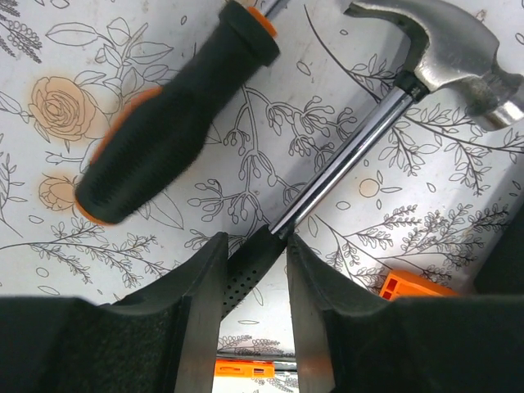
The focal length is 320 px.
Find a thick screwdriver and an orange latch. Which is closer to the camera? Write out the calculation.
Thick screwdriver: pixel (155, 139), depth: about 10.8 cm
Orange latch: pixel (403, 282), depth: about 14.8 cm
Depths: 10.8 < 14.8
Closer: thick screwdriver
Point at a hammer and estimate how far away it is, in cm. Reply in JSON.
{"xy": [453, 49], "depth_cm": 10.7}
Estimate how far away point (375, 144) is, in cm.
13.0
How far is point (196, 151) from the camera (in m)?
0.116
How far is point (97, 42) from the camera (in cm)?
12.4
